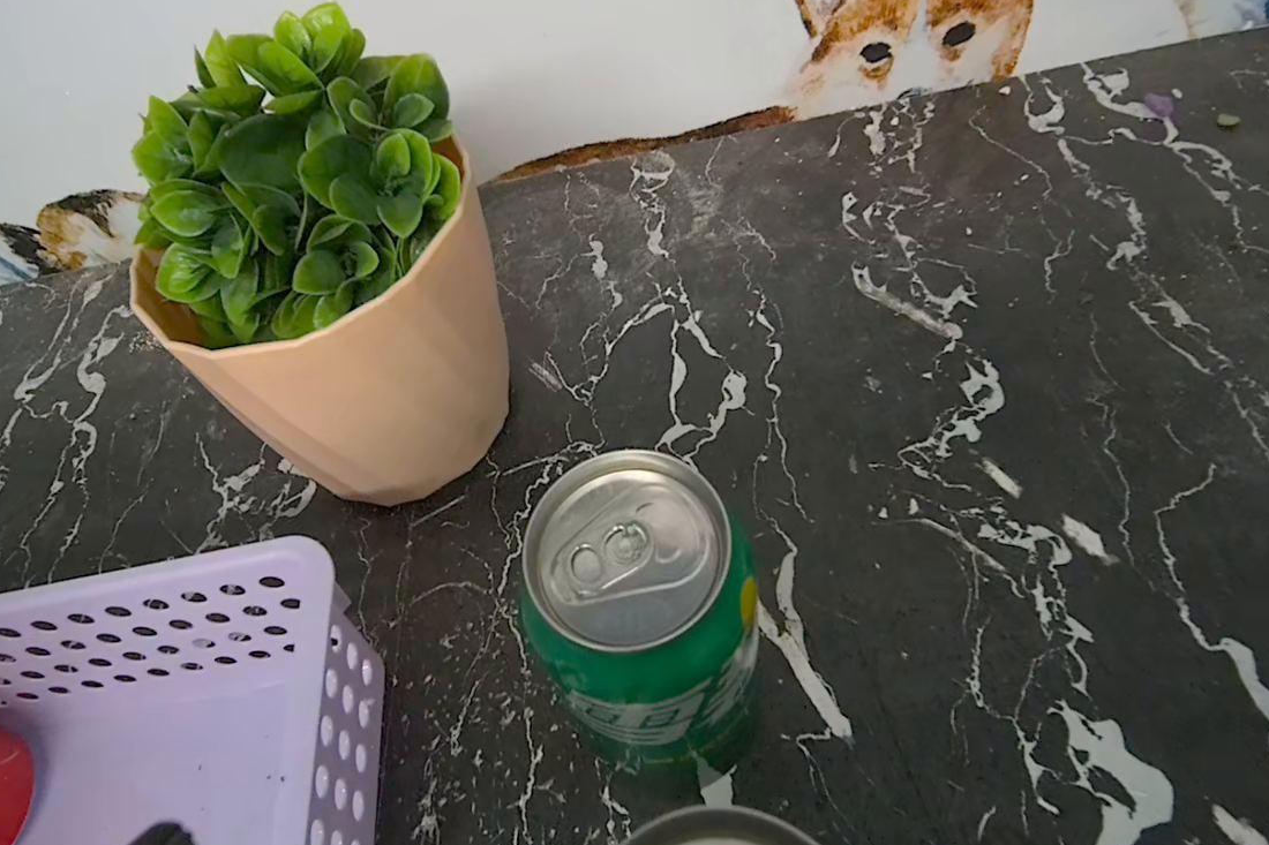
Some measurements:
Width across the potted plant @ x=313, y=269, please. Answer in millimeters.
For the potted plant @ x=313, y=269, the width is 134 mm.
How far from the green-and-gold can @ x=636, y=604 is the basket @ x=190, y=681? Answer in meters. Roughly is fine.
Measured point to point, the basket @ x=190, y=681 and the green-and-gold can @ x=636, y=604 are 0.23 m apart.
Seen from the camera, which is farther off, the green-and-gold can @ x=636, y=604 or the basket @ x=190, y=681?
In this photo, of the green-and-gold can @ x=636, y=604 and the basket @ x=190, y=681, the more distant one is the basket.
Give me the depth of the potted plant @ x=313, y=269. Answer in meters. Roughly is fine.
Relative to the camera, the potted plant @ x=313, y=269 sits at a depth of 0.27 m.
